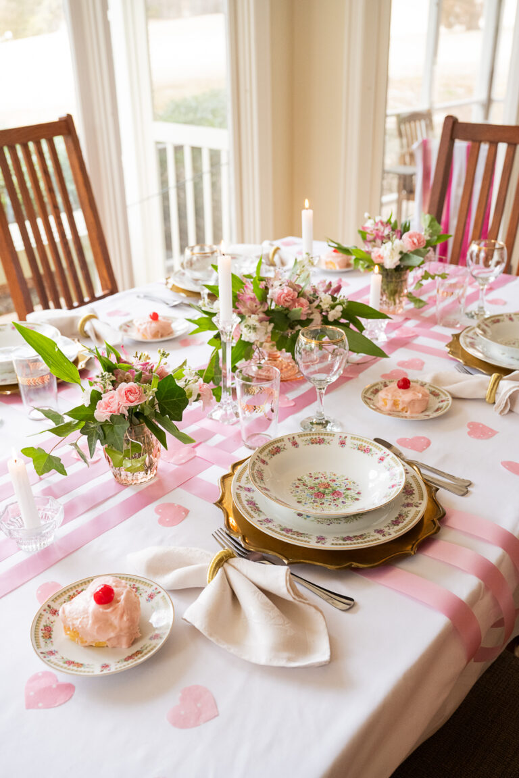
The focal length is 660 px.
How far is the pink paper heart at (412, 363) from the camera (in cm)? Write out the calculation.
Edge pixels: (397, 362), (424, 365)
Actual span ≈ 5.5 cm
Span in the image = √((424 − 397)² + (365 − 362)²) = 27 px
Distance from the camera = focal length × actual span ÷ span in the image = 660 × 5.5 ÷ 27 = 134.4 cm
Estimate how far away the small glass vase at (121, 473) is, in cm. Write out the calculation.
Edge pixels: (132, 426), (132, 485)
Actual span ≈ 8.7 cm
Span in the image = 485 − 426 = 59 px
Distance from the camera = focal length × actual span ÷ span in the image = 660 × 8.7 ÷ 59 = 97.3 cm
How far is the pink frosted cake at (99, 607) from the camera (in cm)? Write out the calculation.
Edge pixels: (58, 611), (140, 611)
Actual span ≈ 8.4 cm
Span in the image = 140 − 58 = 82 px
Distance from the camera = focal length × actual span ÷ span in the image = 660 × 8.4 ÷ 82 = 67.6 cm
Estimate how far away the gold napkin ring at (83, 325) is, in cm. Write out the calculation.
Edge pixels: (93, 313), (82, 336)
Actual span ≈ 5.5 cm
Span in the image = √((93 − 82)² + (336 − 313)²) = 25 px
Distance from the camera = focal length × actual span ÷ span in the image = 660 × 5.5 ÷ 25 = 145.2 cm
